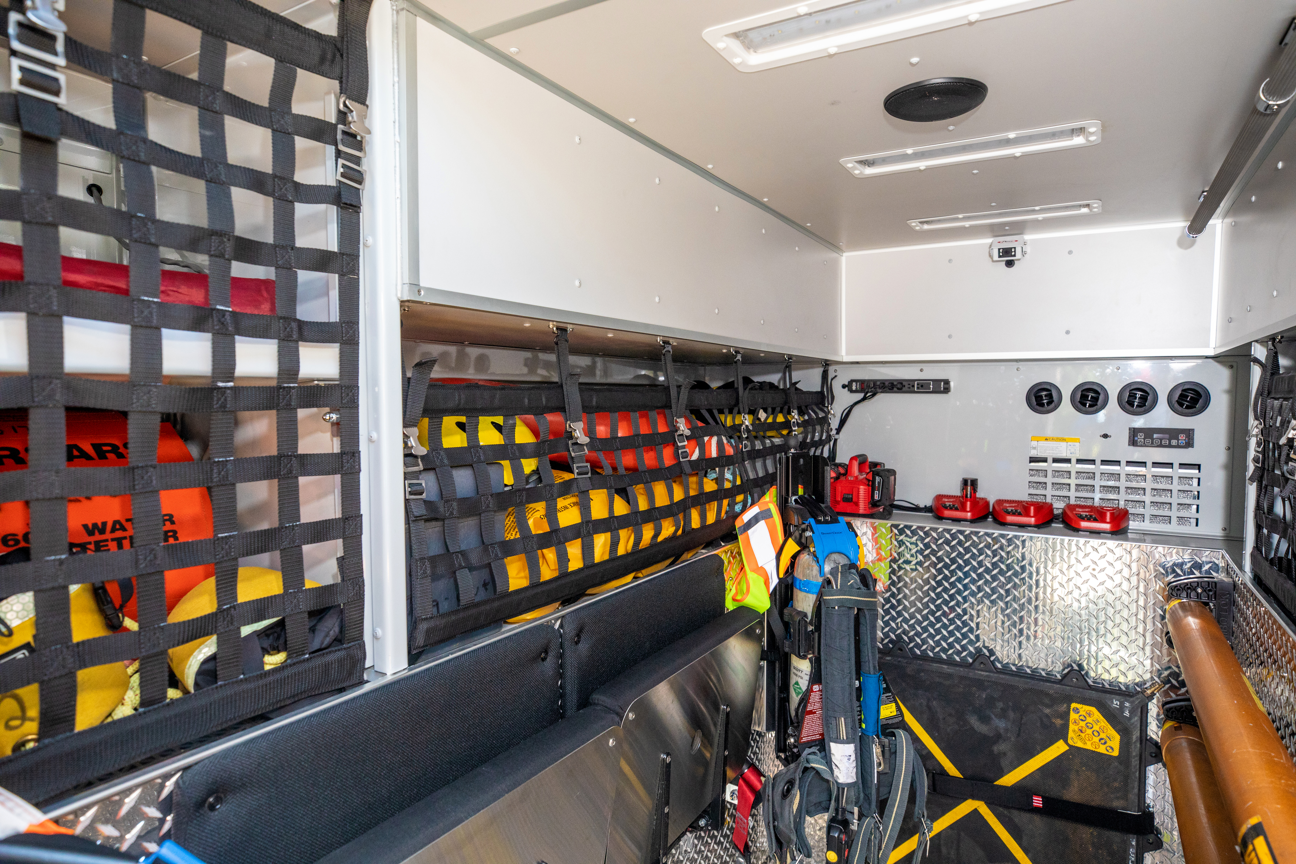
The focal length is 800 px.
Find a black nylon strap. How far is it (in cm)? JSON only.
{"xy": [1043, 805], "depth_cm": 176.2}
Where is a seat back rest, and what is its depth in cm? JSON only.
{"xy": [636, 624], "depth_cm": 128.8}
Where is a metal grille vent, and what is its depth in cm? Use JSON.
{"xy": [1125, 488], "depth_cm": 189.3}
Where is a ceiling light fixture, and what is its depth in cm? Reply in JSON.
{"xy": [979, 149], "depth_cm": 133.8}
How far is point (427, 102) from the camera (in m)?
0.90
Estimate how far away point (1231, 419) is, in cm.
178.4
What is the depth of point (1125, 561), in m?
1.74
